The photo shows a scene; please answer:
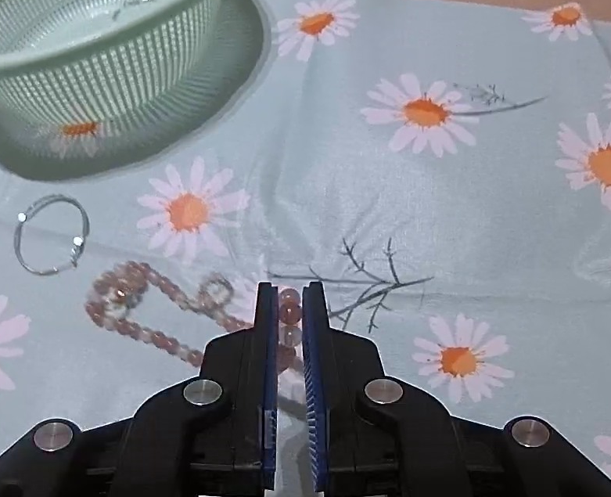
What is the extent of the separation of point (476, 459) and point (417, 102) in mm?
211

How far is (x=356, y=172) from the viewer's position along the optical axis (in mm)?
230

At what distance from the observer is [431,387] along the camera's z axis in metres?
0.178

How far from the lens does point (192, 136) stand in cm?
25.0

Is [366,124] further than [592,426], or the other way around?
[366,124]

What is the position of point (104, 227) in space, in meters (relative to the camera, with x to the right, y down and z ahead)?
(-0.100, -0.009, 0.226)

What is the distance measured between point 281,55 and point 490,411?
0.227 metres

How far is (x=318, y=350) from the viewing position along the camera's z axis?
0.320 ft

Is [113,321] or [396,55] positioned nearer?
[113,321]

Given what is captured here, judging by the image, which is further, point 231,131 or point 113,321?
point 231,131

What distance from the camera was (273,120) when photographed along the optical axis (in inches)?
9.86

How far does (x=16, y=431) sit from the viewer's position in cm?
17.0

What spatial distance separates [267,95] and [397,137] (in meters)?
0.078

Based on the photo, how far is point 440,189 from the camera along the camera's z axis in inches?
8.74

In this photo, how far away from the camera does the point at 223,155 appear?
9.54 inches

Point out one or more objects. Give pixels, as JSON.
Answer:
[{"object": "pink bead necklace", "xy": [141, 307]}, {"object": "thin silver bangle", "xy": [49, 237]}]

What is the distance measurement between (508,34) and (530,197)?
0.135 m

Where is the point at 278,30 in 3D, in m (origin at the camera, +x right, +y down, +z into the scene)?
(-0.016, -0.140, 0.289)
